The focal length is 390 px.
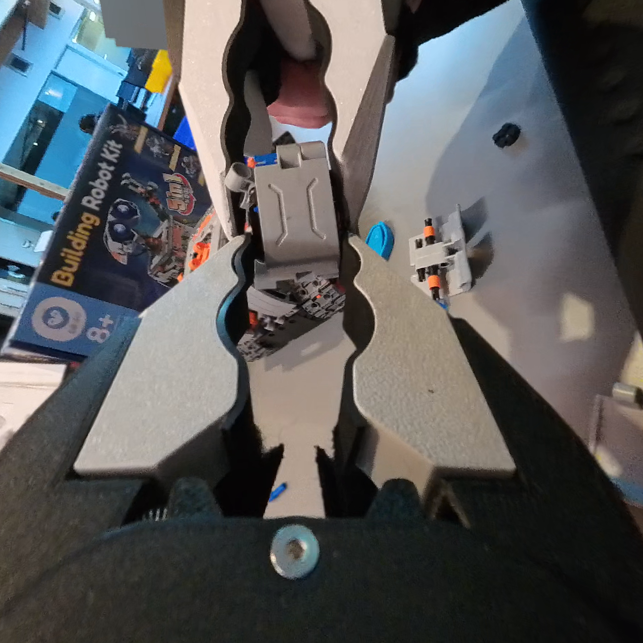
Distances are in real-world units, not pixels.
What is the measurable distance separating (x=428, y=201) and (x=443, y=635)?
29.0cm

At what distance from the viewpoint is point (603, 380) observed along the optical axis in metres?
0.19

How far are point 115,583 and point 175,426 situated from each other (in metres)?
0.02

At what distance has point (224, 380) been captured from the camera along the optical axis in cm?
7.8

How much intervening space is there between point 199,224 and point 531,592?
1.196ft

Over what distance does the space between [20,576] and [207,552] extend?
2.4 cm

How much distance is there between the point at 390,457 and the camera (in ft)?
0.23

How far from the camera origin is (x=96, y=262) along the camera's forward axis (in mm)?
404

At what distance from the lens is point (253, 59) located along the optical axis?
0.477 ft

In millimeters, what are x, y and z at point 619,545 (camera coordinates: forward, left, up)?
(60, -40, -29)

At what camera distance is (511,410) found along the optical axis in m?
0.08

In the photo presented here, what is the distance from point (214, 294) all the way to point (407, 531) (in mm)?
68

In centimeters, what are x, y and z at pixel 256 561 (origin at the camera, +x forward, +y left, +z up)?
(5.2, 0.8, -2.9)

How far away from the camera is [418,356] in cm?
8.5

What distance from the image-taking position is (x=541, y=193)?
0.761 ft

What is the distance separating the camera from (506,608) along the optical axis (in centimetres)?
5.0

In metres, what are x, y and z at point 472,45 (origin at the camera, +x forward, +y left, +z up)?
(0.304, -0.122, 0.227)
